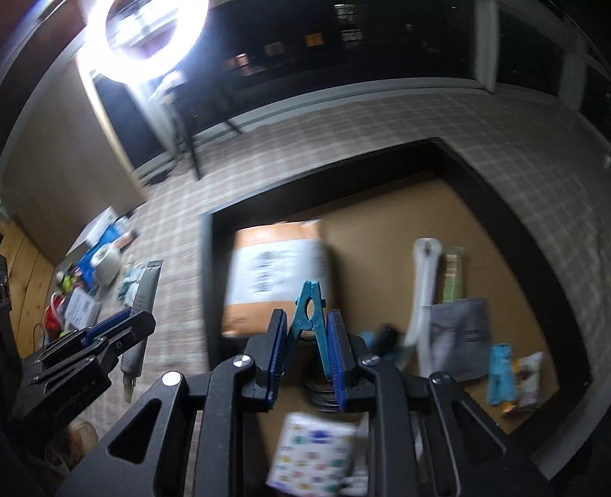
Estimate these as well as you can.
Work out how far the point at x=371, y=278 is from the camera's viewpoint. [millimeters] 218
How far apart are the point at x=184, y=168 and the point at x=305, y=319 in real space, point to point? [millimeters] 465
dist the point at x=438, y=159 to the point at x=371, y=278? [millimeters] 186
Depth estimate for the point at x=199, y=302, please. [millimeters] 251
